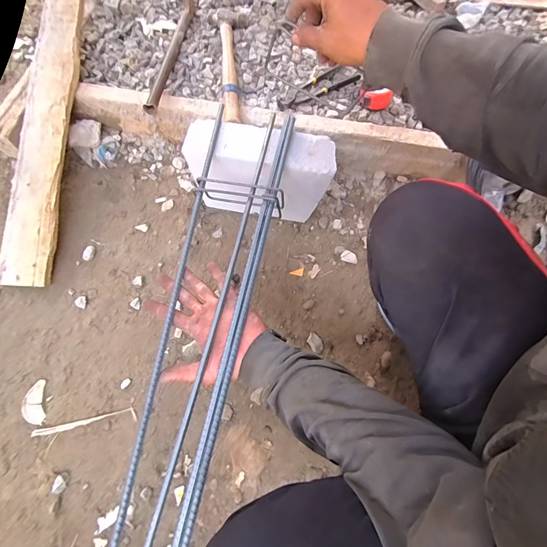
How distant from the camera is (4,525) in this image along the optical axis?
0.531 metres

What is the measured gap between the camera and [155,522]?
0.352 meters

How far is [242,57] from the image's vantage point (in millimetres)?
731

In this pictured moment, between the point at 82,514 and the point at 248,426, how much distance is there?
0.976 feet

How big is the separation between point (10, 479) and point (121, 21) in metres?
1.062

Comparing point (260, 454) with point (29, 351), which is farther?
point (29, 351)

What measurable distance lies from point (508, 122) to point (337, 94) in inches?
20.09

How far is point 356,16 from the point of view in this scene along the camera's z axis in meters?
0.324

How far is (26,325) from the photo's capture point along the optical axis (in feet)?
2.119

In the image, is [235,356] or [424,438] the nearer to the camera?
[424,438]

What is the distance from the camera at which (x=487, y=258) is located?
10.31 inches

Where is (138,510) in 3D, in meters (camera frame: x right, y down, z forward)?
(-0.226, 0.397, 0.539)

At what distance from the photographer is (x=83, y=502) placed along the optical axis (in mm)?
539

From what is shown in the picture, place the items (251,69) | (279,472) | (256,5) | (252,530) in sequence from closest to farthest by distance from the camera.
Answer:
(252,530)
(279,472)
(251,69)
(256,5)

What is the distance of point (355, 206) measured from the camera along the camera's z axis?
0.736 meters

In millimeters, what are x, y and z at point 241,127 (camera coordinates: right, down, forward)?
(-56, -264, 552)

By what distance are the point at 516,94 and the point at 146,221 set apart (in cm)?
68.8

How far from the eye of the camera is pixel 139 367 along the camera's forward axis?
2.009ft

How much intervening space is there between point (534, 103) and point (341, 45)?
0.201 meters

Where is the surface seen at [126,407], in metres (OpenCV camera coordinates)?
(-0.273, 0.249, 0.593)

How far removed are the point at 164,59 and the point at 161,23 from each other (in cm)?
13.8

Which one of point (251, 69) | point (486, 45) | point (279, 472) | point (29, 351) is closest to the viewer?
point (486, 45)

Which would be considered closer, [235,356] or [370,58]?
[370,58]
